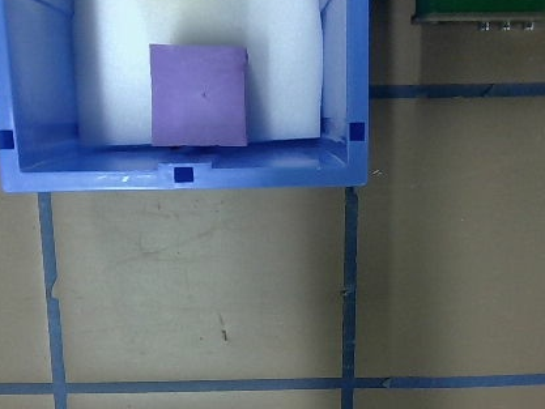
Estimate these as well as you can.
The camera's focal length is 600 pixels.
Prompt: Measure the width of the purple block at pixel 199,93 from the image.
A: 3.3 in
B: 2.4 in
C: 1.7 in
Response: B

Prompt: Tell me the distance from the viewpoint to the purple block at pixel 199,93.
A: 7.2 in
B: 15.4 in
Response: B

